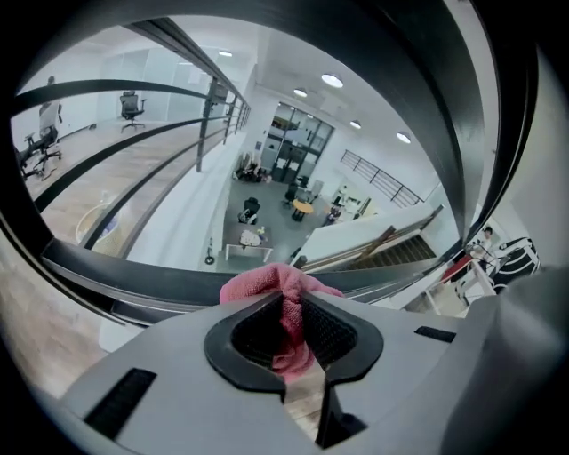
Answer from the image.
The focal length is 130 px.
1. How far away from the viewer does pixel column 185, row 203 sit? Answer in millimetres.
780 millimetres
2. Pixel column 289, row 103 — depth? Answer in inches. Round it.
215 inches
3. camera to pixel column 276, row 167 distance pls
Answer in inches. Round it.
316 inches
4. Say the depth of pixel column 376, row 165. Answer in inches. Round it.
228 inches
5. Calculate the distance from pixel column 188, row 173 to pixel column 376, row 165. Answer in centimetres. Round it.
761 centimetres
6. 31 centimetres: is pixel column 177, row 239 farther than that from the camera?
yes
